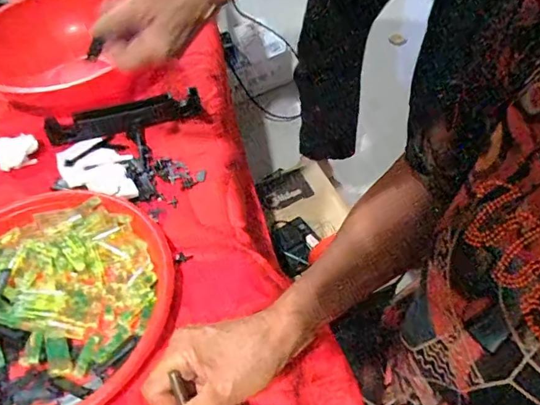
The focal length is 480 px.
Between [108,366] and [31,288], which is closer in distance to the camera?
[108,366]

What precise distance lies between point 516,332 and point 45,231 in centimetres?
45.4

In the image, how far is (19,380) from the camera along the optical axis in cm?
41.9

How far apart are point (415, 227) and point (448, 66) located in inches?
17.96

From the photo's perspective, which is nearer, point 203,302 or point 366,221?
point 366,221

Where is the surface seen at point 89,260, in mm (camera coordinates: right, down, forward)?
(-184, 59, 486)

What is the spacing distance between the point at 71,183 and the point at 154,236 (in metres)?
0.13

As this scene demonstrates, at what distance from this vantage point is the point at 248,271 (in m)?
0.47

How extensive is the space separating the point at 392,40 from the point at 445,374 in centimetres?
139.8

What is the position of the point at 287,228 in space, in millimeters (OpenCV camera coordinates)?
(31, 46, 830)

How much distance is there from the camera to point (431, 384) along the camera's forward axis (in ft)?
1.03

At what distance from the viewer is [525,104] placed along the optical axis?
24.2cm

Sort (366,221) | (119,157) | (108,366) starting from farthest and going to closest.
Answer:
(119,157) > (108,366) > (366,221)

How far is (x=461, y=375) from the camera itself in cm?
26.9

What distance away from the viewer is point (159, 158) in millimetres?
591

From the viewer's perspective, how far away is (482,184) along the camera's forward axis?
0.846ft

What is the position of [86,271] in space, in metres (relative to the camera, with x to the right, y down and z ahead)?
(-0.185, 0.069, 0.480)

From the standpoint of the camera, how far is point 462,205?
0.885 feet

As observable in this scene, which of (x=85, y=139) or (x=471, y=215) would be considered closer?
(x=471, y=215)

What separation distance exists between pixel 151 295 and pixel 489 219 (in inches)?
12.45

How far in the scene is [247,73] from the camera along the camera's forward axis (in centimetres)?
135.3

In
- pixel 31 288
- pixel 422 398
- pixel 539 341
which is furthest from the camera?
pixel 31 288

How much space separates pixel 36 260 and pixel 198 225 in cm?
16.8
